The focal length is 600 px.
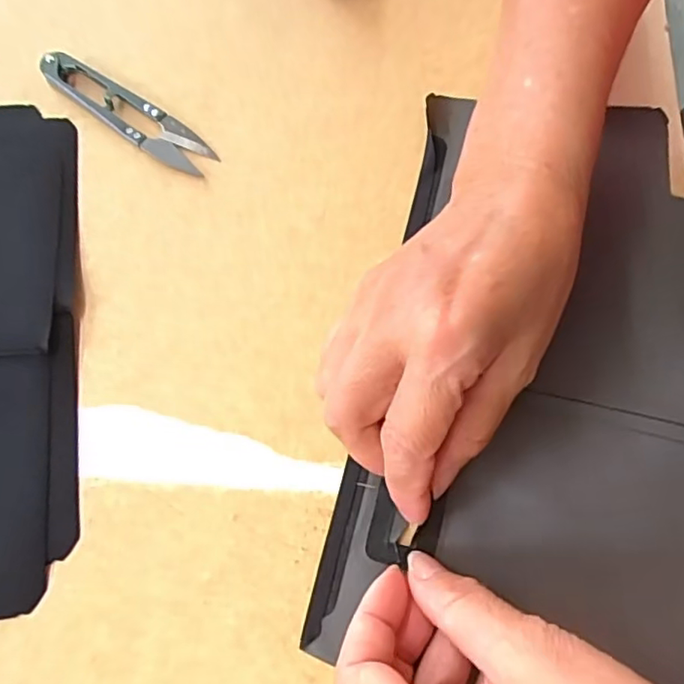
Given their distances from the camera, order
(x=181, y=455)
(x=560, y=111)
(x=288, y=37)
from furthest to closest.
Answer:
(x=288, y=37), (x=181, y=455), (x=560, y=111)

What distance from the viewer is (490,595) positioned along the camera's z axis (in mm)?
211

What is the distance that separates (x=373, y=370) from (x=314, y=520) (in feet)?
0.26

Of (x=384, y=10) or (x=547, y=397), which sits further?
(x=384, y=10)

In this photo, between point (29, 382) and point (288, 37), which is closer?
point (29, 382)

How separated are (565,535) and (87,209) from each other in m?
0.27

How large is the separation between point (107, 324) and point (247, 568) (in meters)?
0.13

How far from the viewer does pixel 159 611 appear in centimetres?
24.4

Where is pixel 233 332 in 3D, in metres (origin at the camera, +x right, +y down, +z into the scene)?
(-0.050, -0.004, 0.277)

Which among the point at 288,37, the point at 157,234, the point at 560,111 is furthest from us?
the point at 288,37

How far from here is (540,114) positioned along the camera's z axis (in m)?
0.23

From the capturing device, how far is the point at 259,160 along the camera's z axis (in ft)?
0.99

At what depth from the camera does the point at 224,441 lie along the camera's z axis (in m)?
0.26

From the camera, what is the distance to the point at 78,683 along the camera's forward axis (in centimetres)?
23.7

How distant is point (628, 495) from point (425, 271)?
136 millimetres

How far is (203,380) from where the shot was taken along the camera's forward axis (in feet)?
0.89

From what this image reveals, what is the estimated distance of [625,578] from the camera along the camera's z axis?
0.25 metres

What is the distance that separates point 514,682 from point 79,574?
17.3 centimetres

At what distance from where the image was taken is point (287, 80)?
0.32m

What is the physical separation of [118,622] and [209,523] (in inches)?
2.04

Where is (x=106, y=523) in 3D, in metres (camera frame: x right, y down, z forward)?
(-0.099, 0.076, 0.252)

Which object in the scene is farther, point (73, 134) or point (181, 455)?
point (73, 134)

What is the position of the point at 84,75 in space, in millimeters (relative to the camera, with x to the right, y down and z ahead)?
(-135, -140, 314)
